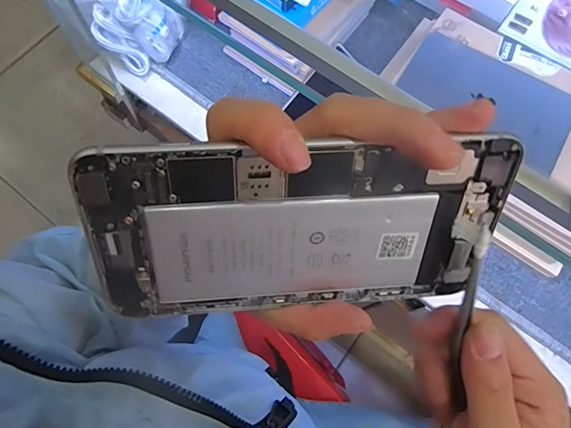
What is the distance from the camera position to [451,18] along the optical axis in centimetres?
52.1

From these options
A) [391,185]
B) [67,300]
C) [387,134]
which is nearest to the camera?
[387,134]

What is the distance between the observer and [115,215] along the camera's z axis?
14.1cm

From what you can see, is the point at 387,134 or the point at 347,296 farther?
the point at 347,296

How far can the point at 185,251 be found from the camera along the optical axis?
6.02 inches

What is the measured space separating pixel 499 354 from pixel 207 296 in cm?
12.7

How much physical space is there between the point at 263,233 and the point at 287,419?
0.181 metres

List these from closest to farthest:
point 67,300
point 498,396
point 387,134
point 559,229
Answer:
point 387,134 < point 498,396 < point 67,300 < point 559,229

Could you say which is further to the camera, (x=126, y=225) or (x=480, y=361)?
(x=480, y=361)

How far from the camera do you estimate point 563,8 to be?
56.0cm

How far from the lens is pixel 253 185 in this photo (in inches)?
5.56

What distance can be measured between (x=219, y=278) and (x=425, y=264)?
0.288 feet

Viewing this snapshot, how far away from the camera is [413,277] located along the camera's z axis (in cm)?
18.0

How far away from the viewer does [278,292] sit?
0.173 m

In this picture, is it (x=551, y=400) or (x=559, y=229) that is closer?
(x=551, y=400)

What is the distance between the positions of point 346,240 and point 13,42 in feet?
5.463

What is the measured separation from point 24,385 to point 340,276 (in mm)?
159

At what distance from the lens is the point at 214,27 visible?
580 mm

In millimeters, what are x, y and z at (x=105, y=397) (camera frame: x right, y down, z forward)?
(-87, 88, 190)

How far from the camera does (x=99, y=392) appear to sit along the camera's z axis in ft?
0.630

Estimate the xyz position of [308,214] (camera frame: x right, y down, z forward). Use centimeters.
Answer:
(0.9, 0.0, 15.3)

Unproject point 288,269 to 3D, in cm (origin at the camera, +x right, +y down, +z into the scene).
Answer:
(0.1, 2.3, 16.6)

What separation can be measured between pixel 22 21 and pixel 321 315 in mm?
1666
